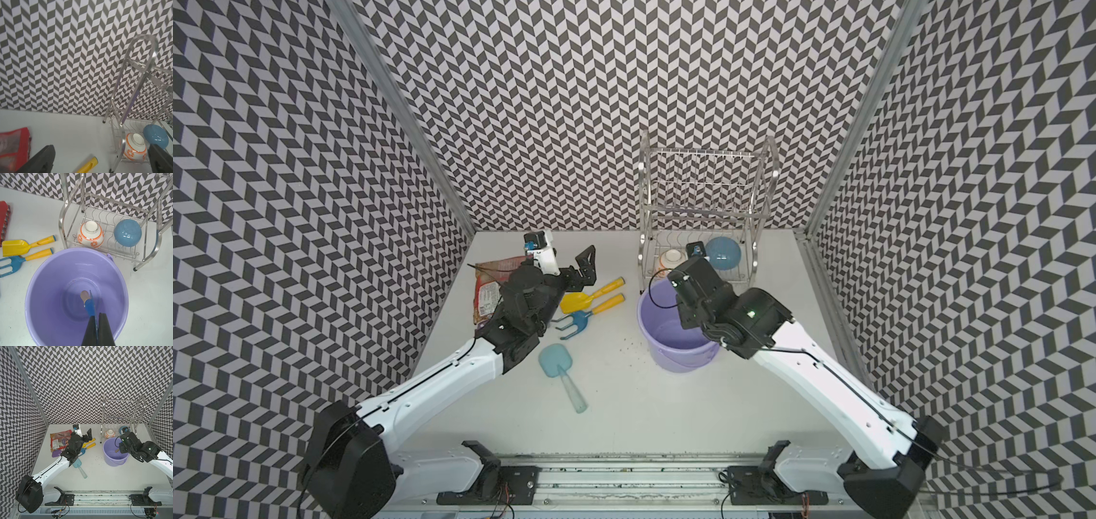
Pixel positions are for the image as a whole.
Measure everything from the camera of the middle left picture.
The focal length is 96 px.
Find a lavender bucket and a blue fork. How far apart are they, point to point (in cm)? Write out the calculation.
Lavender bucket: pixel (52, 285), depth ≈ 26.3 cm
Blue fork: pixel (12, 264), depth ≈ 37.7 cm
Difference in the image plane ≈ 21.1 cm
Depth difference = 37.7 − 26.3 = 11.4 cm
Straight-line distance = √(difference in the image plane² + depth difference²) = √(21.1² + 11.4²) = 24.0 cm
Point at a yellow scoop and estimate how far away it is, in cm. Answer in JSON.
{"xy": [15, 247], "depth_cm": 39.3}
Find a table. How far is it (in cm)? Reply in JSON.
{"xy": [146, 292], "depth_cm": 40.2}
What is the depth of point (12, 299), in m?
0.343
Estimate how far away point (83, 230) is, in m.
0.351
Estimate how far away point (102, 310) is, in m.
0.323
